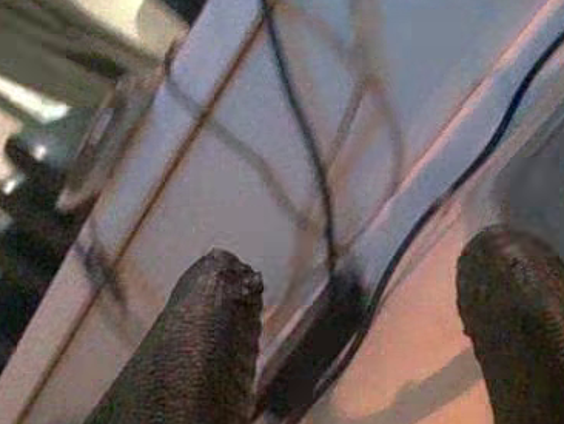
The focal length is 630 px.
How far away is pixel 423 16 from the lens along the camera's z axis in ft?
1.428

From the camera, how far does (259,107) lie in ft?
1.549

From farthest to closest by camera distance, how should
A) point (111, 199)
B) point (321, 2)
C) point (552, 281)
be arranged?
point (111, 199) → point (321, 2) → point (552, 281)

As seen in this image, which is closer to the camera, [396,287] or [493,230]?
[493,230]

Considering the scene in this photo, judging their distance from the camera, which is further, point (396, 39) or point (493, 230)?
point (396, 39)

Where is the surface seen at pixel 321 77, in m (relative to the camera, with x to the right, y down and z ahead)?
(0.029, -0.097, 0.459)

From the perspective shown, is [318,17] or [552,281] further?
[318,17]

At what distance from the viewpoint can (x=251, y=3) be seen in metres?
0.439

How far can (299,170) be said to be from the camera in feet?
1.588

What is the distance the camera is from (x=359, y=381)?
1.382ft

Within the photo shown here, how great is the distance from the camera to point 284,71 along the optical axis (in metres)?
0.451

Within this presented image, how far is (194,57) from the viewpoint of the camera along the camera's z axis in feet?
1.530

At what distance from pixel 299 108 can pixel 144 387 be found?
40.7 cm

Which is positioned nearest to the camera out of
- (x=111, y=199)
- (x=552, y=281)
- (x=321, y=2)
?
(x=552, y=281)

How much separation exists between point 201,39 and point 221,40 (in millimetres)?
15

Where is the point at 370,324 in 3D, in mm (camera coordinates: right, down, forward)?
(68, 87, 472)

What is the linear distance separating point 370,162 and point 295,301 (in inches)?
5.50

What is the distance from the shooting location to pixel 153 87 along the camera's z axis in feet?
1.577

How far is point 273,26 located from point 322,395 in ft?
0.901

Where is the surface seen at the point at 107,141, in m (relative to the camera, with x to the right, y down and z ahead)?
(-0.129, -0.052, 0.470)

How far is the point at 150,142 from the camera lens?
496 millimetres

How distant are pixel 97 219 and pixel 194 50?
6.69 inches
